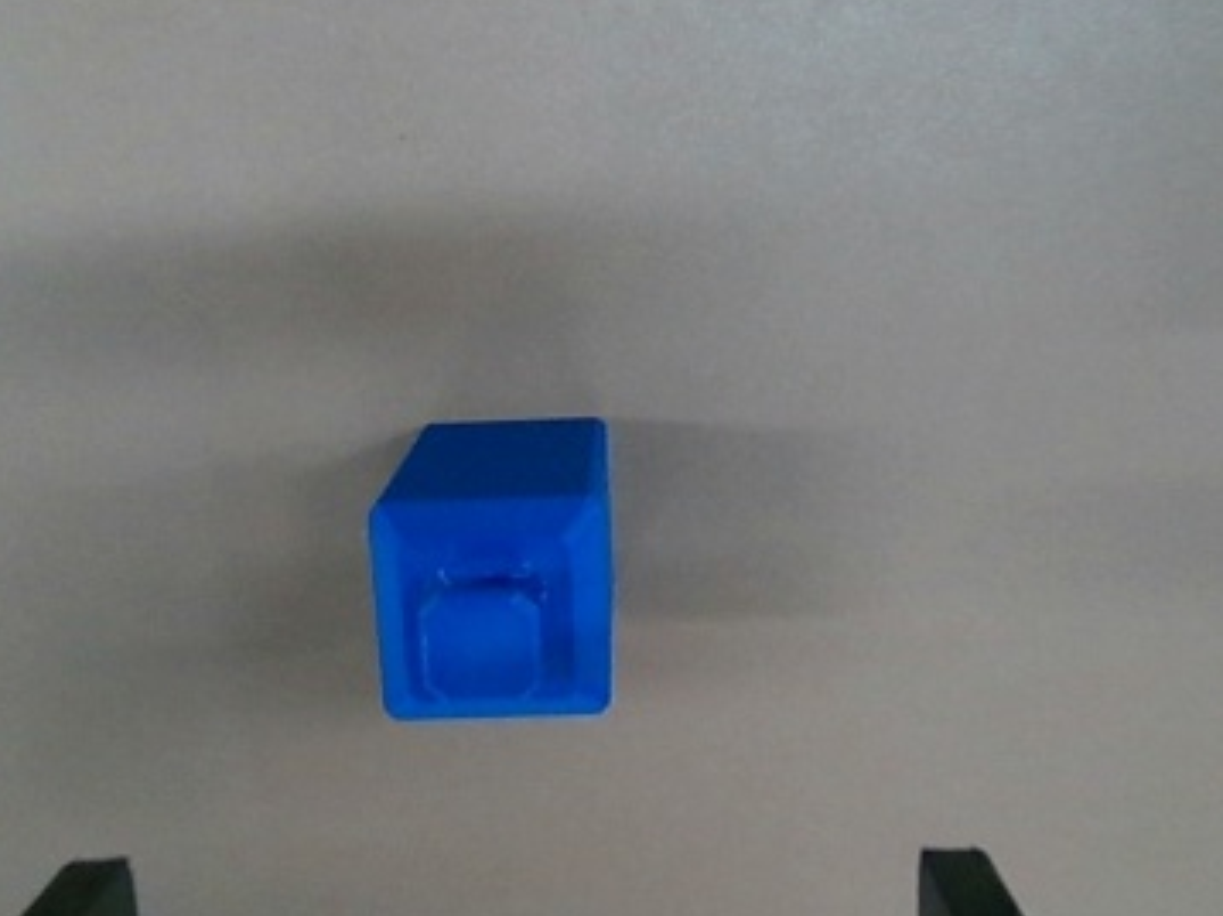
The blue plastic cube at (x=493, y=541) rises 8 cm from the tabletop.
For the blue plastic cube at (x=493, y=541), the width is 5 cm.
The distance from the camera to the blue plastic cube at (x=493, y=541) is 25 cm.
